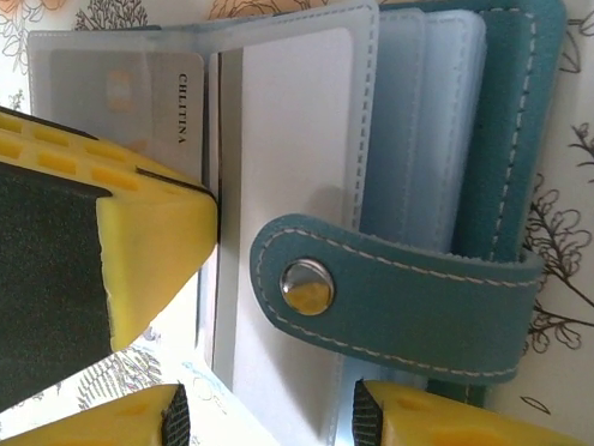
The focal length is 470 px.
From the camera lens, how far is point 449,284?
0.233 feet

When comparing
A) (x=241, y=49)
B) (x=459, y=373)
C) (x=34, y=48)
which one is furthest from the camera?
(x=34, y=48)

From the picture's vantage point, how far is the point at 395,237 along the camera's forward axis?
87 mm

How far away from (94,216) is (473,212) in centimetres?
6.8

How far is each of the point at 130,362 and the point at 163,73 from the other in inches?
4.32

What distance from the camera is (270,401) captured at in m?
0.11

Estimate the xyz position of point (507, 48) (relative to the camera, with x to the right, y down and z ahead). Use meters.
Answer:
(0.034, -0.028, 0.078)

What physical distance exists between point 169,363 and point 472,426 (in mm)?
111

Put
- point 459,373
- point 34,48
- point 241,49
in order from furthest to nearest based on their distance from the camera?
point 34,48 > point 241,49 > point 459,373

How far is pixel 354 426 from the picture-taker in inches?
3.71

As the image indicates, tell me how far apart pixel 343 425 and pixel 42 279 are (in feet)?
0.23

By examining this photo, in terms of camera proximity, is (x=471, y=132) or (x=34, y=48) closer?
(x=471, y=132)

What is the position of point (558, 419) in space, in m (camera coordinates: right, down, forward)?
(0.047, 0.036, 0.087)

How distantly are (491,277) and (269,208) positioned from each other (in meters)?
0.05

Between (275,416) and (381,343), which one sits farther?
(275,416)

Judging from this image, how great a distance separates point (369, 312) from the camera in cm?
7.6

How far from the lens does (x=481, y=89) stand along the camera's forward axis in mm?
80

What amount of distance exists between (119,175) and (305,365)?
2.25 inches

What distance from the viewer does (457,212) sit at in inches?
3.38

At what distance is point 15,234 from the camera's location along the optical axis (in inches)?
3.04

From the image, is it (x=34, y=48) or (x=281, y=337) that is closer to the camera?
(x=281, y=337)

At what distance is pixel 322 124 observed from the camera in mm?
83

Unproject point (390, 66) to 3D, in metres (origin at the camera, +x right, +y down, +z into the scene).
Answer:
(0.016, -0.026, 0.080)
